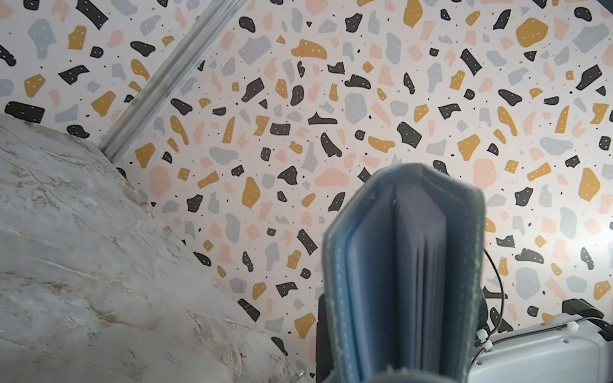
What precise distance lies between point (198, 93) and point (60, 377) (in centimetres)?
60.0

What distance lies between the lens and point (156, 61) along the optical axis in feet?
2.532

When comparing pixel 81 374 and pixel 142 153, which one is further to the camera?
pixel 142 153

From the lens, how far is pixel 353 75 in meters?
0.750

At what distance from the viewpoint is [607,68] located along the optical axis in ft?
2.161

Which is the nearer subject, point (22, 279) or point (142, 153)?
point (22, 279)

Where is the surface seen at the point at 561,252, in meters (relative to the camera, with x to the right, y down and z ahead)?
(0.523, 0.115, 0.621)

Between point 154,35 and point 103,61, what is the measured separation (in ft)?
0.332

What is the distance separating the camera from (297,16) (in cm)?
77.8

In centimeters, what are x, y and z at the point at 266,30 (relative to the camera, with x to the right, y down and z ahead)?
(-7.7, -30.9, 78.6)

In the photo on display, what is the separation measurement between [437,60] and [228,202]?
0.528 meters

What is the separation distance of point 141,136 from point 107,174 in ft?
0.491

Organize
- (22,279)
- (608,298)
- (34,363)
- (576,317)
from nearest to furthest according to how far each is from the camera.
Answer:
(34,363) → (576,317) → (22,279) → (608,298)

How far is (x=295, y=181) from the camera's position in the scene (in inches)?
29.47

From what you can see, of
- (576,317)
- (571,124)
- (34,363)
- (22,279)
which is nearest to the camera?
(34,363)

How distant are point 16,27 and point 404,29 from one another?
64.2 centimetres

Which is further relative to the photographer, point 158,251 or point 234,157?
point 234,157

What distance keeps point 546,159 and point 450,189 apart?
751mm

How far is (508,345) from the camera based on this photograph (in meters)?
0.307

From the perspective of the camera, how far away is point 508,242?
2.132 ft

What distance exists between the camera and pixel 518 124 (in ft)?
2.230

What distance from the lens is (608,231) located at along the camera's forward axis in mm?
603

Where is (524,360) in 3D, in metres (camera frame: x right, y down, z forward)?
(0.216, 0.155, 0.290)
